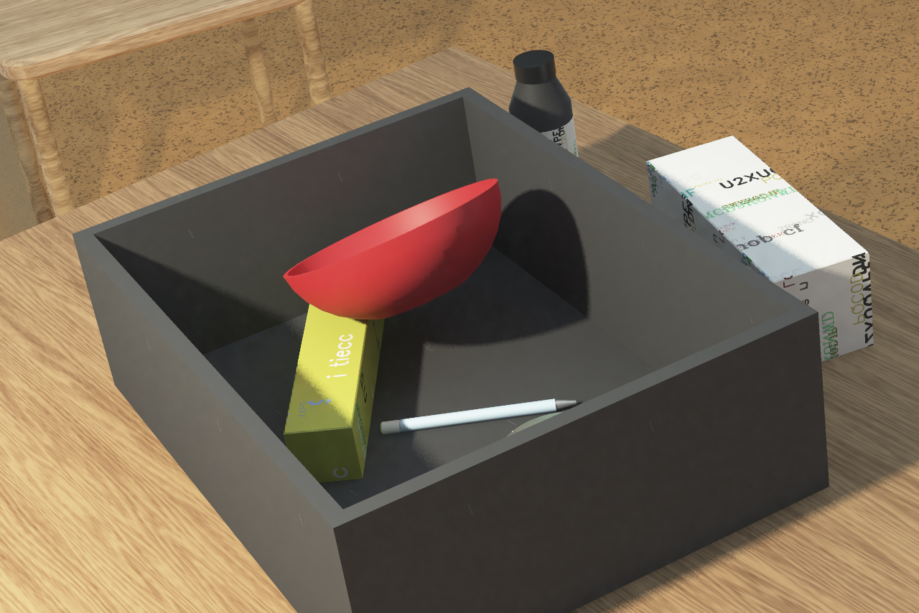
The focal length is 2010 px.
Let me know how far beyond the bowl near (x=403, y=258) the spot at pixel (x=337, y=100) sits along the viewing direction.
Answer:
around 1.6 ft
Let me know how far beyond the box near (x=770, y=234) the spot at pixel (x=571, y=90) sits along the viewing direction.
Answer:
around 6.7 ft
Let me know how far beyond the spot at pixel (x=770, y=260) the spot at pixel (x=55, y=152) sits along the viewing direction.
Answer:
around 4.6 ft
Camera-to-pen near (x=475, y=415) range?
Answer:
around 4.1 ft
